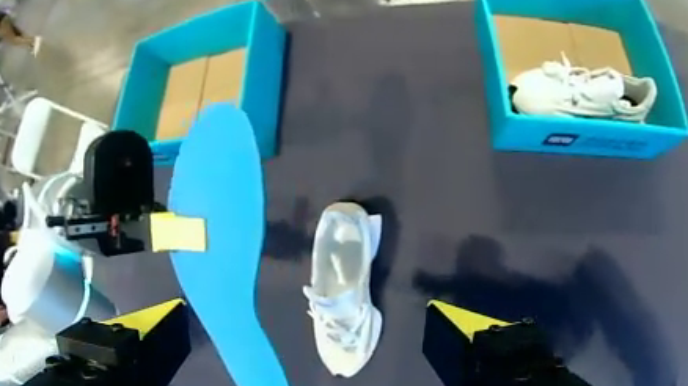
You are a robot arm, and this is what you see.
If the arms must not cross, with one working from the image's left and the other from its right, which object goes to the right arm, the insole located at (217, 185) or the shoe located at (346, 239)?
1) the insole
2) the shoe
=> 2)
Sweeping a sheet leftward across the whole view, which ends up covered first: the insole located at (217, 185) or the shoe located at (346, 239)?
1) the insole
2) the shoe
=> 2)
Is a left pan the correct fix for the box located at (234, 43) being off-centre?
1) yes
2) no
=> 1)
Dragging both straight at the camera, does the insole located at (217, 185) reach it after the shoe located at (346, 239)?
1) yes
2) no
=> 2)
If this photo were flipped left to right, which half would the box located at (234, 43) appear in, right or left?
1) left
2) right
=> 2)
